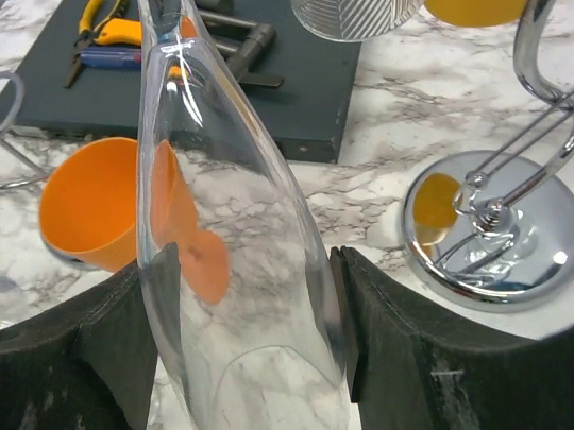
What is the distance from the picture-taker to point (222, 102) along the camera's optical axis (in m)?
0.094

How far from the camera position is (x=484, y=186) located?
0.261 metres

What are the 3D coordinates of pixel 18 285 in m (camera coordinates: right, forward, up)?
(-0.289, 0.438, -0.076)

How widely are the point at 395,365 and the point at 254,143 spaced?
5.9 centimetres

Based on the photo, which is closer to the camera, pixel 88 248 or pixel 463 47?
pixel 88 248

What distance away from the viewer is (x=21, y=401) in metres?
0.061

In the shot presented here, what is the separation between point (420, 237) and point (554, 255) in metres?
0.103

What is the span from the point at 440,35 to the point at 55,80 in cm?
47.2

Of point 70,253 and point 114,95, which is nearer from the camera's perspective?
point 70,253

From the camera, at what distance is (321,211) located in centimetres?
40.9

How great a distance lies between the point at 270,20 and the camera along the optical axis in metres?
0.480

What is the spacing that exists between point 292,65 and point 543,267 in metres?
0.301

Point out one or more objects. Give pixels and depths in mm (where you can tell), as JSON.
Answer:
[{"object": "glass", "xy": [219, 158]}, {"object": "orange cup", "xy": [91, 202], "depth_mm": 297}, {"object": "rack", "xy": [510, 226], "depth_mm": 347}]

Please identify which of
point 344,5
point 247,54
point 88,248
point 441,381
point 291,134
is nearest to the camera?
point 441,381

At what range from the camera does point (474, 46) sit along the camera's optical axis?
0.464 metres

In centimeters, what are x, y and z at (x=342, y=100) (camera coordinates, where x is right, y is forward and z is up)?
(5.5, 40.9, 11.3)

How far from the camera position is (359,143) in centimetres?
43.5

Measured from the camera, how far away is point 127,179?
11.93 inches
